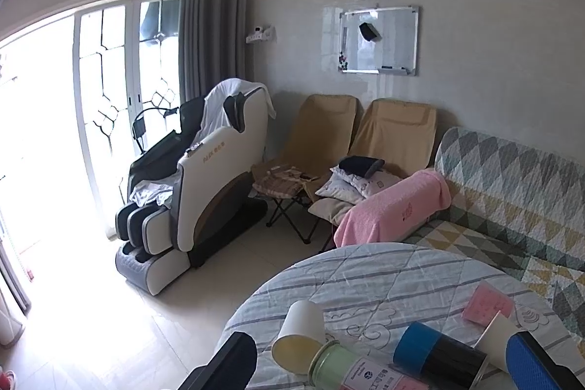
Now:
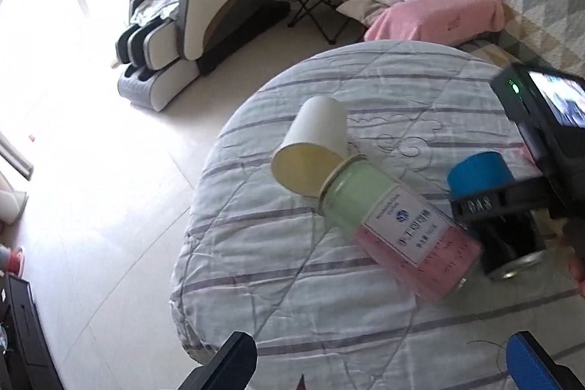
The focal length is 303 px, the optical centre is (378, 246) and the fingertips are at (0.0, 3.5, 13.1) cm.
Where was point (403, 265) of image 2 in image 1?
out of view
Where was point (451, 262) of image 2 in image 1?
out of view
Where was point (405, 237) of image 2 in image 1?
[372, 388]
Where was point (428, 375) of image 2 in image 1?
out of view
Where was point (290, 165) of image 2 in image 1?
[284, 351]
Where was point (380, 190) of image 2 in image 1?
[351, 361]
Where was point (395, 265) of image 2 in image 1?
out of view
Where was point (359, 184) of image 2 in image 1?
[336, 360]
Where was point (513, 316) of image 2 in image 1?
out of view
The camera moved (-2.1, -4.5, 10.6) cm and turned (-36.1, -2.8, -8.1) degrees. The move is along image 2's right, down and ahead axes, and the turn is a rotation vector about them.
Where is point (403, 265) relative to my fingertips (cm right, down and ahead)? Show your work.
Same point in image 1: out of view, so can't triangulate
Depth by eye ≈ 23.2 cm
Right of the camera = (x - centre x) × depth / focal length = (403 - 378) × 23.2 / 303 = 1.9 cm
Down from the camera = (y - centre y) × depth / focal length = (265 - 246) × 23.2 / 303 = 1.5 cm
From the fingertips = (right, down, depth) - fingertips = (1.9, 1.5, 23.2) - (0.0, 3.5, 13.1) = (1.9, -2.0, 10.1) cm
Between the fingers? no
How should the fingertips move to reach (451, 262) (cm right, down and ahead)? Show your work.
Same point in image 1: out of view, so can't triangulate
Depth by eye ≈ 22.1 cm
Right of the camera = (x - centre x) × depth / focal length = (451 - 378) × 22.1 / 303 = 5.3 cm
Down from the camera = (y - centre y) × depth / focal length = (262 - 246) × 22.1 / 303 = 1.2 cm
From the fingertips = (right, down, depth) - fingertips = (5.3, 1.2, 22.1) - (0.0, 3.5, 13.1) = (5.3, -2.3, 9.0) cm
Between the fingers? no
